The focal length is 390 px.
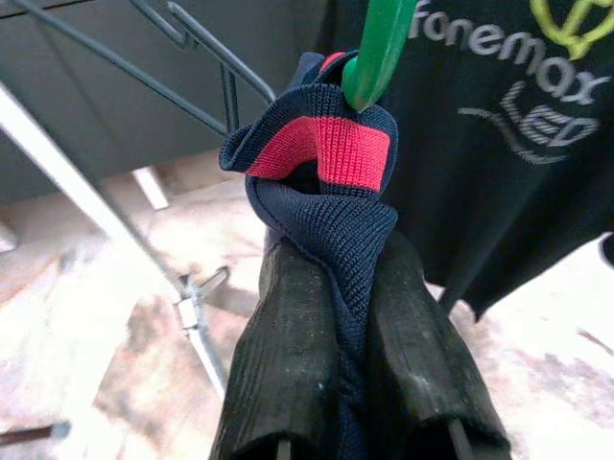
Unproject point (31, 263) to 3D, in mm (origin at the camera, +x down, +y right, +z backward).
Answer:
(84, -700, -963)

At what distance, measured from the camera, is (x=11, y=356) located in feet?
2.716

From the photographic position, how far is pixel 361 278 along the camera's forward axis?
0.066 m

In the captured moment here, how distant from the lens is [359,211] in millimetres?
69

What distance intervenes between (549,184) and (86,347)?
0.901 meters

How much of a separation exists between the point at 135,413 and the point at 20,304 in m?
0.415

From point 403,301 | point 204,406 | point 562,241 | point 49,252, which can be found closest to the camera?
point 403,301

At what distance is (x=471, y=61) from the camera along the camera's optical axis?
0.396 metres

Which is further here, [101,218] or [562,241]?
[562,241]

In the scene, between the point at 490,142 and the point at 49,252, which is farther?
the point at 49,252

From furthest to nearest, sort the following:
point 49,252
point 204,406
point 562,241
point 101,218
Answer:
1. point 49,252
2. point 204,406
3. point 562,241
4. point 101,218

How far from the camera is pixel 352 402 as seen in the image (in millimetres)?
62

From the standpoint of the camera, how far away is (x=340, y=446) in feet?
0.198

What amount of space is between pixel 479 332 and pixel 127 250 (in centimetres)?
67.7

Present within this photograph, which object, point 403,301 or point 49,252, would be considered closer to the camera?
point 403,301

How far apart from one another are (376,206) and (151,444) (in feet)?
2.672

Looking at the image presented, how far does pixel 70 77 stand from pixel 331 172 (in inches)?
27.85

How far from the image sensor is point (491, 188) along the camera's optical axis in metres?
0.481

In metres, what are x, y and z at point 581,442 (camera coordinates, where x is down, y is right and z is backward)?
(0.362, 0.459, -0.659)

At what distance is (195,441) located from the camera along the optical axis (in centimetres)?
70.9

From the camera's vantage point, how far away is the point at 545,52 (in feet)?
1.139

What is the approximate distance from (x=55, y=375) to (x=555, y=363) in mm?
1002

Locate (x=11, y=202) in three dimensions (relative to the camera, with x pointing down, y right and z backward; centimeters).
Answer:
(-5.6, -62.5, -80.4)
